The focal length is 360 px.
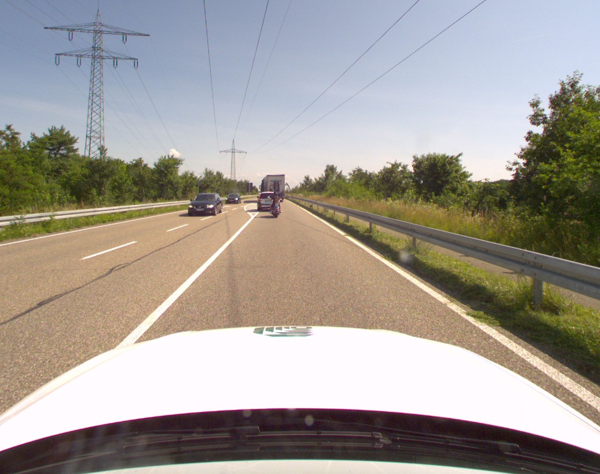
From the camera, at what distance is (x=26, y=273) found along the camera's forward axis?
22.0 feet

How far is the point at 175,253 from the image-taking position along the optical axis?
8.81 meters

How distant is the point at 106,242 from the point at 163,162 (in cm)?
3513

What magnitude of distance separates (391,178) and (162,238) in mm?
39196

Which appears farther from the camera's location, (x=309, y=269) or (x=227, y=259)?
(x=227, y=259)

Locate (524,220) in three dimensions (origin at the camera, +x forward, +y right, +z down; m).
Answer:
(11.72, 6.93, -0.55)

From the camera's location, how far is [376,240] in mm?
10542

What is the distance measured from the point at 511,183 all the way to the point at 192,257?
16.0 metres

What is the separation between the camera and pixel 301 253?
8.67 metres

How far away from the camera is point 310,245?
1019 cm

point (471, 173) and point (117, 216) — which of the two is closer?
point (117, 216)

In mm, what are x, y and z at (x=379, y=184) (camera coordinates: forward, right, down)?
(54105, 11627, -7852)

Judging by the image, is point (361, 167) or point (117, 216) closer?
point (117, 216)

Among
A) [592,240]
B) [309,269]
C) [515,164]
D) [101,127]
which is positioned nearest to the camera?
[309,269]

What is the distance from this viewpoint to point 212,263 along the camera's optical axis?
24.9ft

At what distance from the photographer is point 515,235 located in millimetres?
10790

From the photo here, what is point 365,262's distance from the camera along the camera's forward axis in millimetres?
7770

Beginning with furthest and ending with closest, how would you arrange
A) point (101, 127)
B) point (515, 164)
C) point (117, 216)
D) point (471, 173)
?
point (101, 127) → point (471, 173) → point (515, 164) → point (117, 216)

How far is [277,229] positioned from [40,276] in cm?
900

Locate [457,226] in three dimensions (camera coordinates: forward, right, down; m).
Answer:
(13.17, 5.50, -0.42)

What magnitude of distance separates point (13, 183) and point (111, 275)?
19481 mm

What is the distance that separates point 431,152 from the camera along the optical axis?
3640 centimetres

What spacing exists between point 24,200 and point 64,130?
42.5 meters
